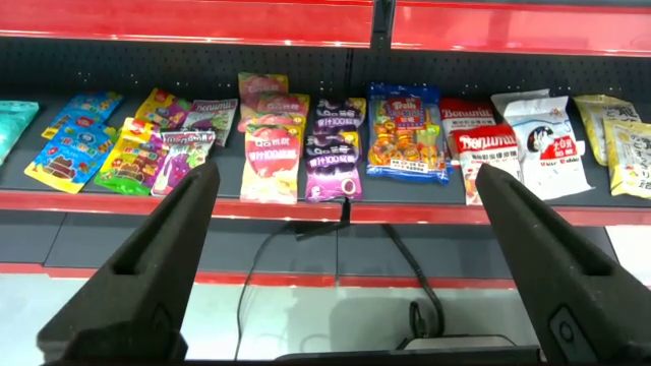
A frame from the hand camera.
### What's the camera depth reading for pixel x=469, y=236?
A. 1.459 metres B. 0.712 metres C. 1.019 metres
C. 1.019 metres

### What's the camera depth reading for pixel x=350, y=254?
A. 0.998 metres B. 1.492 metres
A. 0.998 metres

### What's the camera depth reading for pixel x=80, y=33?
A. 0.206 metres B. 0.313 metres
B. 0.313 metres

### What's the camera depth reading for pixel x=593, y=139?
A. 0.711 metres B. 0.339 metres
A. 0.711 metres

